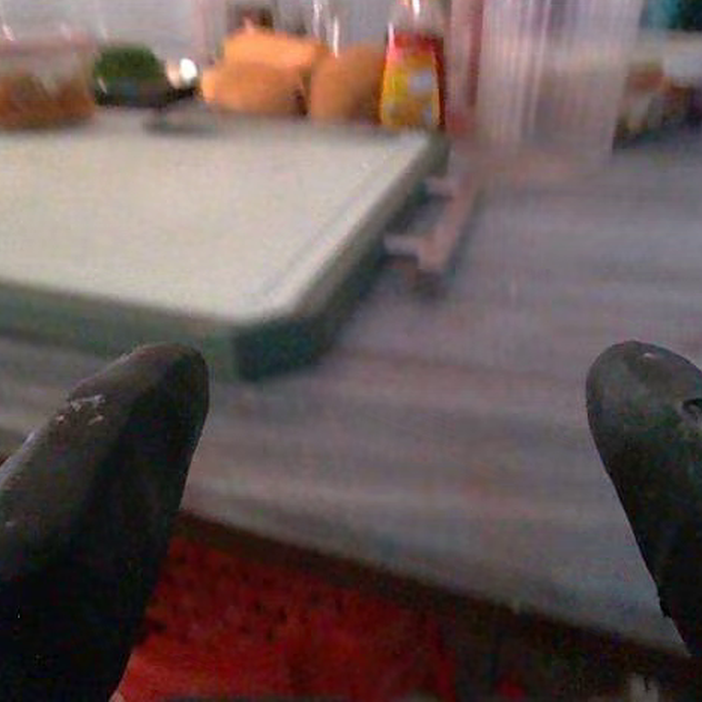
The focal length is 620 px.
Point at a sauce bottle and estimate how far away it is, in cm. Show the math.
Position in the image: (414, 77)
Edges: (387, 55), (444, 55)
Apparent size = 444 - 387 = 57 px
Actual size ≈ 4.1 cm
Depth = focal length × actual size / apparent size = 620 × 4.1 / 57 = 44.6 cm
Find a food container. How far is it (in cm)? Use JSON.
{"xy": [26, 78], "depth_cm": 41.0}
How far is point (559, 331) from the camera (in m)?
0.236
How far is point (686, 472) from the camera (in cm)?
7.1
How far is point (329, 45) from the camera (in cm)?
51.2
